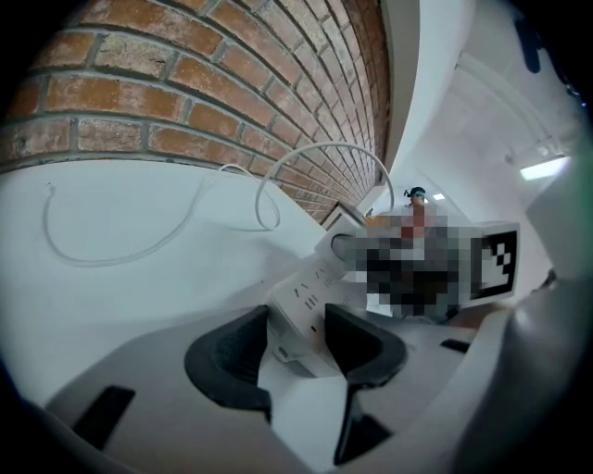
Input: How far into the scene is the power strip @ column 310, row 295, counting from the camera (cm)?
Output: Maybe 11.1 centimeters.
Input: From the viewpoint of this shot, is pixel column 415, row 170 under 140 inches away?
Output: yes
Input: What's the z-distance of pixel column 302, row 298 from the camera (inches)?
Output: 4.2 inches.
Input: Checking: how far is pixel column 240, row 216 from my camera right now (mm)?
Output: I'd estimate 209 millimeters.
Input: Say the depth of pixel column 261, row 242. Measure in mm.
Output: 195 millimeters.
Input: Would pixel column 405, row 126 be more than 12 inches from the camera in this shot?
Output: yes
